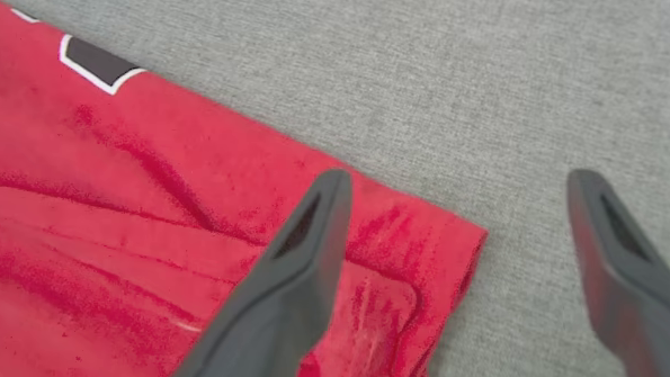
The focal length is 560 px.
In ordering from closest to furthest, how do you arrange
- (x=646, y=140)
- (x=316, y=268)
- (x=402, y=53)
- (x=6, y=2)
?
(x=316, y=268), (x=646, y=140), (x=402, y=53), (x=6, y=2)

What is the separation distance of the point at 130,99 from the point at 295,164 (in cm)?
7.0

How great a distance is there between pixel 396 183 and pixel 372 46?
0.187ft

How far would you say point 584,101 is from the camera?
0.187m

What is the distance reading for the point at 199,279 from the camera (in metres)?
0.202

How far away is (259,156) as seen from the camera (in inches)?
8.18

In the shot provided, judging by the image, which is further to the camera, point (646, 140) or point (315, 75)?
point (315, 75)

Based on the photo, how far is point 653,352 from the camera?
0.215 feet

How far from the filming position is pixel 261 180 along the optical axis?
0.205m

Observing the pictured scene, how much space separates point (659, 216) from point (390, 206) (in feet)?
0.303

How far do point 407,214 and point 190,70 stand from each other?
110mm

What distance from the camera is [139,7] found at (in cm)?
25.0

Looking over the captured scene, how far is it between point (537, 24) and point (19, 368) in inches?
9.01

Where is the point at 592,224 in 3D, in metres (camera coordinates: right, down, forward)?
(0.041, 0.006, 0.084)

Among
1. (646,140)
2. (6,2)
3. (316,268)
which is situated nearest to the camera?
(316,268)

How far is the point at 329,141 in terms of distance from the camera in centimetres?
21.0

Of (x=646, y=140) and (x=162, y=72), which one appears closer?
(x=646, y=140)

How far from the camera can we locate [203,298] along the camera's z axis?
0.201m

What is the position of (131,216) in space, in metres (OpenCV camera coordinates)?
(-0.070, 0.009, 0.213)

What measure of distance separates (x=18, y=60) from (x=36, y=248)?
0.253 ft

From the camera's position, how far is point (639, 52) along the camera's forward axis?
7.32 inches

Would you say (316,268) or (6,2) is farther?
(6,2)

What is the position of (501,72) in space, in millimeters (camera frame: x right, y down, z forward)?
(62, -44, 198)
